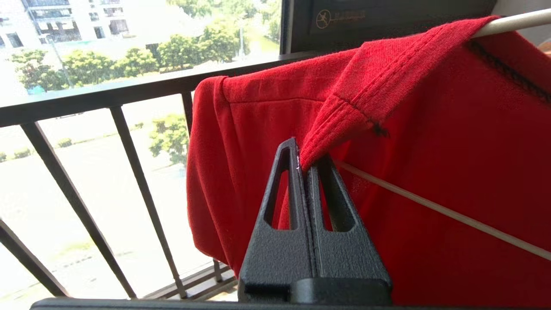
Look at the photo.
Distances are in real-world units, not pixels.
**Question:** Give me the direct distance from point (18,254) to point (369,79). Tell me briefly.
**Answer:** Close to 76.6cm.

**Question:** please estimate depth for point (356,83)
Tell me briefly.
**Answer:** Close to 11.3cm.

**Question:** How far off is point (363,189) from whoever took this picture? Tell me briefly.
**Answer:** Estimated at 15.7cm.

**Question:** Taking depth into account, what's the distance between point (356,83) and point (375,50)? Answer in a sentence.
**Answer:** I'd say 1.8cm.

